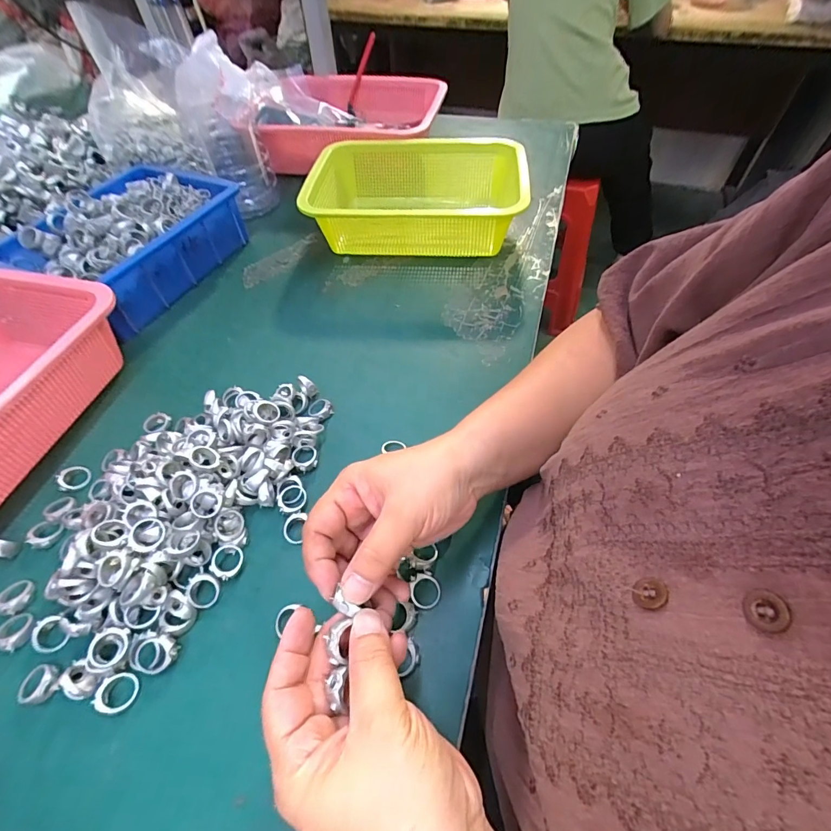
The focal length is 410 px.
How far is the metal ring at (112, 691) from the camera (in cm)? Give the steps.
Edges: (94, 694), (138, 693)
True span ≈ 2.7 cm
Span in the image = √((138 − 94)² + (694 − 693)²) = 44 px
Depth = focal length × true span ÷ span in the image = 410 × 2.7 ÷ 44 = 25.2 cm
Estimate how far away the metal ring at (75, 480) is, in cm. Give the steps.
Edges: (55, 478), (91, 478)
True span ≈ 3.1 cm
Span in the image = 91 − 55 = 36 px
Depth = focal length × true span ÷ span in the image = 410 × 3.1 ÷ 36 = 35.3 cm
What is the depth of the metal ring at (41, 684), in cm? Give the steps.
Edges: (53, 665), (23, 705)
True span ≈ 3.2 cm
Span in the image = √((53 − 23)² + (705 − 665)²) = 50 px
Depth = focal length × true span ÷ span in the image = 410 × 3.2 ÷ 50 = 26.2 cm
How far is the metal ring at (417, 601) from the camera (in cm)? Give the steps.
Edges: (425, 572), (425, 610)
True span ≈ 2.6 cm
Span in the image = 610 − 572 = 38 px
Depth = focal length × true span ÷ span in the image = 410 × 2.6 ÷ 38 = 28.1 cm
